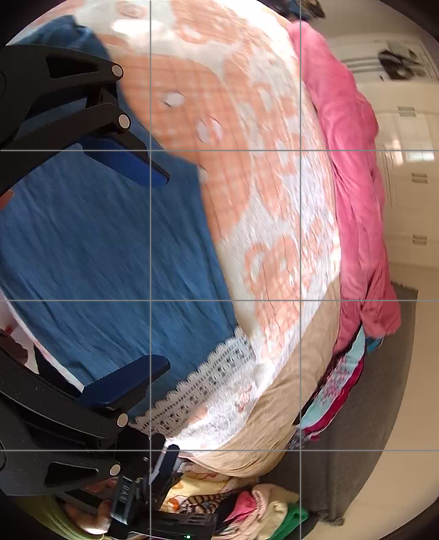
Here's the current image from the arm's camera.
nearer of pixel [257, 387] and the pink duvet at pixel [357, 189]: pixel [257, 387]
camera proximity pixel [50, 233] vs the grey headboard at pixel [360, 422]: pixel [50, 233]
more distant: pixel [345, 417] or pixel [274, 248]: pixel [345, 417]
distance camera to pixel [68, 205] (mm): 134
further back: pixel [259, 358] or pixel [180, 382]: pixel [259, 358]
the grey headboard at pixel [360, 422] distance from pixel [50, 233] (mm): 1549
